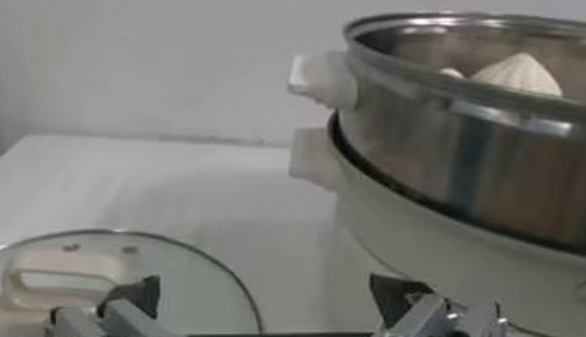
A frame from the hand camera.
Determine whether the smooth white handle located at x=61, y=291 or the spot at x=324, y=288 is closer to the camera.
[A] the spot at x=324, y=288
[B] the smooth white handle located at x=61, y=291
B
Determine whether the spot at x=165, y=34 or the spot at x=524, y=104 is closer to the camera.
[A] the spot at x=165, y=34
[B] the spot at x=524, y=104
B
Determine whether the spot at x=142, y=162 or the spot at x=313, y=58 is closer to the camera.
[A] the spot at x=313, y=58
[B] the spot at x=142, y=162
A
What's the distance from my viewpoint to the spot at x=139, y=275?
[A] 5.5 centimeters
[B] 11.0 centimeters
[C] 44.1 centimeters
[D] 22.0 centimeters
C
